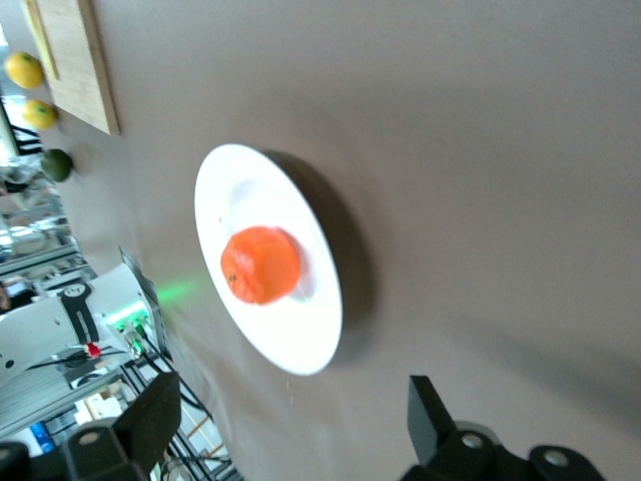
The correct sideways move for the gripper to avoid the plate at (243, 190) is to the right.
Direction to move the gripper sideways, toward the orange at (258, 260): left.
